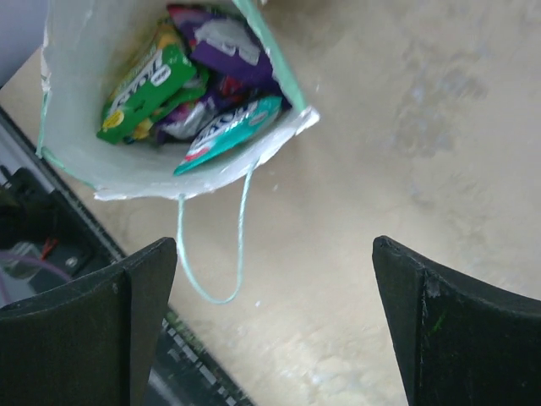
L/R offset from the fingertips to the green-yellow packet located at column 145, row 87: 0.130m left
distance, fingertips to the bag located at column 161, row 173: 0.227m
gripper approach offset of the green-yellow packet located at column 145, row 87: 0.221m
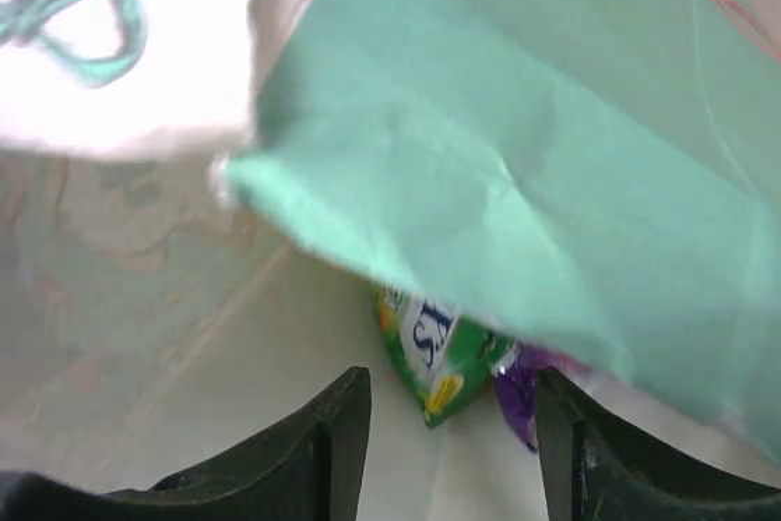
L/R offset from the fingertips to the green-yellow packet located at column 436, row 354: 0.006m left
gripper approach offset of the green-yellow packet located at column 436, row 354: 0.038m
